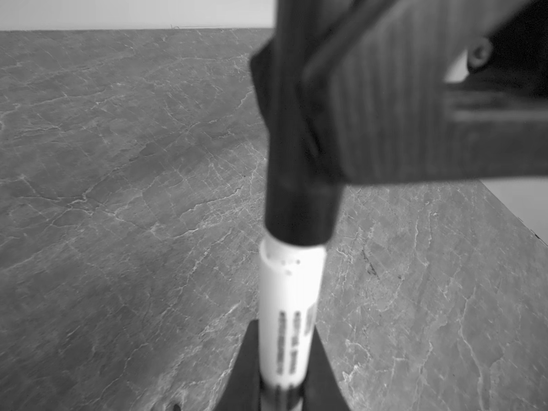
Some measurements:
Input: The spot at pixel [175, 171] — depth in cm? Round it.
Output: Around 26 centimetres.
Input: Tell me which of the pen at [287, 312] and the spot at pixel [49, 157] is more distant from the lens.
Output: The spot at pixel [49, 157], I'd say.
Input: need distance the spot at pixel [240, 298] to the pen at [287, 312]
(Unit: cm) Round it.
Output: roughly 18 centimetres
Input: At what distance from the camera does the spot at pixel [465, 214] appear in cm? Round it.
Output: It's about 37 centimetres away.
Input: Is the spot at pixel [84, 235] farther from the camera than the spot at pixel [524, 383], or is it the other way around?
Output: That would be the spot at pixel [524, 383].
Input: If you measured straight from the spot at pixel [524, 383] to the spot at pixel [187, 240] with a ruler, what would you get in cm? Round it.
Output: About 40 centimetres, straight-line.
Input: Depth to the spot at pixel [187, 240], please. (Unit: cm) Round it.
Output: Maybe 22 centimetres.
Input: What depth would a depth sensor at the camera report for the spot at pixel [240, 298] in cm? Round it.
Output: Approximately 21 centimetres.
